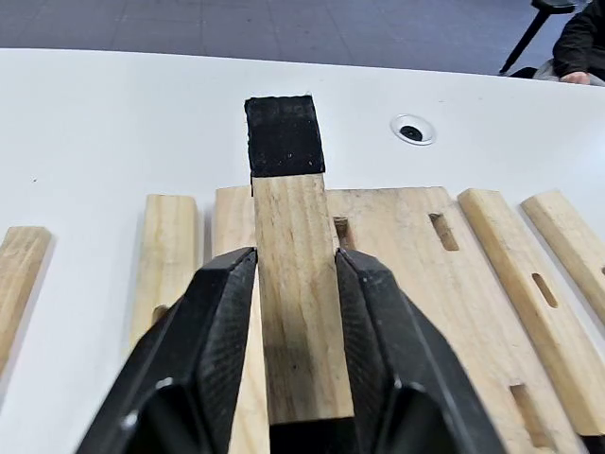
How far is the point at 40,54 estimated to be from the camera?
0.32m

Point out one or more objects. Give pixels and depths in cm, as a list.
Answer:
- black-capped leg (288, 208): 10.1 cm

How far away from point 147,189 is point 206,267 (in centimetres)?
20.7

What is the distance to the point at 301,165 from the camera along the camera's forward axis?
0.10 m

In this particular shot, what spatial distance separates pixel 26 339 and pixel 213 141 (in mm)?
217

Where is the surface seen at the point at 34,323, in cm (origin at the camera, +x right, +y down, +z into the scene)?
(-17.1, 5.2, 18.2)

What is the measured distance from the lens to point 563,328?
218 millimetres

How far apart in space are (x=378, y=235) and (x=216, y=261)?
0.17 meters

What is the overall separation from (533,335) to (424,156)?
0.685 feet

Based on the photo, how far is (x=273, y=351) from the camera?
3.55 inches

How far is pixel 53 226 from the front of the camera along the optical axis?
219 millimetres

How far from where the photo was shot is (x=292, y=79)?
372 mm

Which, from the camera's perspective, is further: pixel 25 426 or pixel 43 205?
pixel 43 205

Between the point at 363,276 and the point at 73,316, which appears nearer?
the point at 363,276

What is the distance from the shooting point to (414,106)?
0.39 metres

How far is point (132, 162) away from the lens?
26.4 centimetres

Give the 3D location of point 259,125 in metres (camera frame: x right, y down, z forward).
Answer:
(-0.016, -0.044, 0.108)

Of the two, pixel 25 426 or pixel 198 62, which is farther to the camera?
pixel 198 62
